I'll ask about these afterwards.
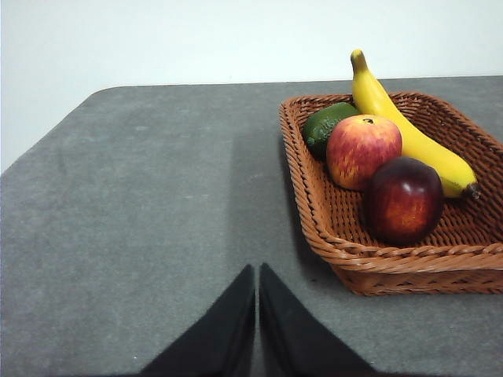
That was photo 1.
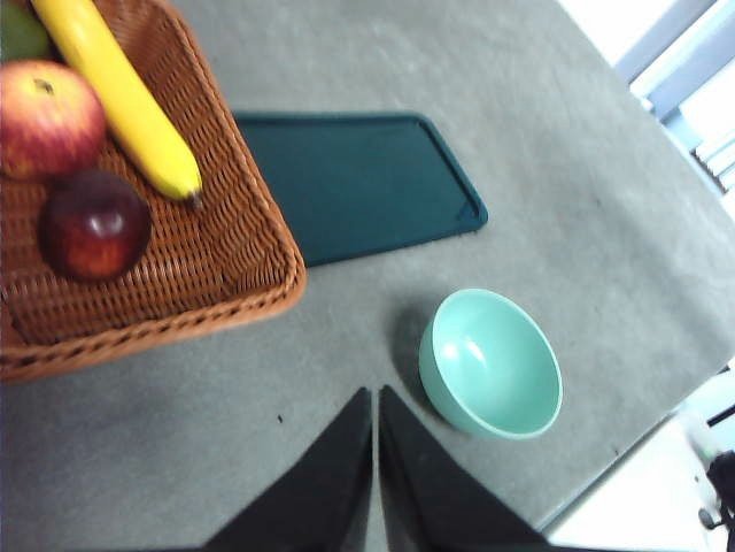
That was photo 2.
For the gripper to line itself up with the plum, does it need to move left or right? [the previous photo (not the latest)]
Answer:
Right.
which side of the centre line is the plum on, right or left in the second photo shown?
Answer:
Left.
